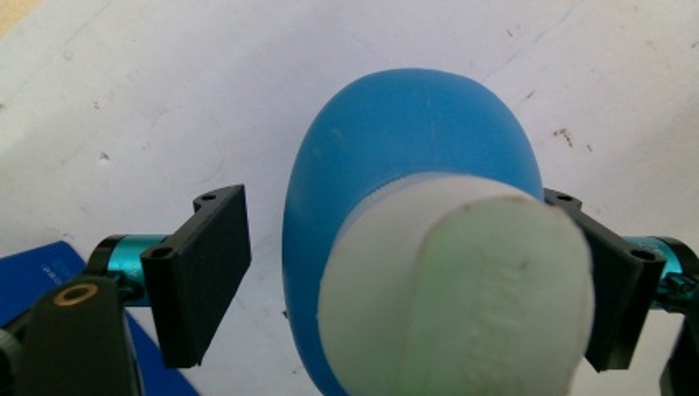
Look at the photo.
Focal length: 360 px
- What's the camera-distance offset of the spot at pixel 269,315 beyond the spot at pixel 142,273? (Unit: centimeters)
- 16.4 centimeters
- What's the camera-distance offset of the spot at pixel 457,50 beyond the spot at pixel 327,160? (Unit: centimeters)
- 13.5 centimeters
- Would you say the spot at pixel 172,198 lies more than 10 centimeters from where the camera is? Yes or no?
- yes
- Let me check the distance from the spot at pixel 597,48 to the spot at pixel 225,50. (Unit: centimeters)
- 22.8 centimeters
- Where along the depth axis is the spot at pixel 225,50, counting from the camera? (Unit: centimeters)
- 21.8 centimeters
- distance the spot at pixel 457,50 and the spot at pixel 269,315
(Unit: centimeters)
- 20.9 centimeters
